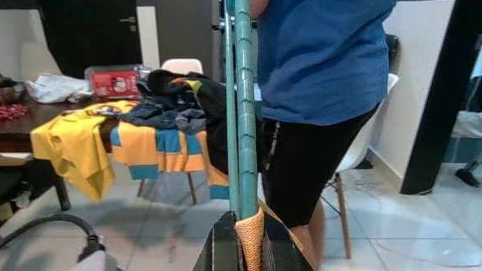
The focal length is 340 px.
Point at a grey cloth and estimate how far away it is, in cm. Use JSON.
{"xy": [189, 120], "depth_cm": 97.6}
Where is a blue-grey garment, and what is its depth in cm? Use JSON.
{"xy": [324, 49], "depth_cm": 66.5}
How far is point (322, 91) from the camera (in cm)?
69.8
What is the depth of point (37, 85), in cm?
120.2
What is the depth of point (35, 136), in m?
0.942
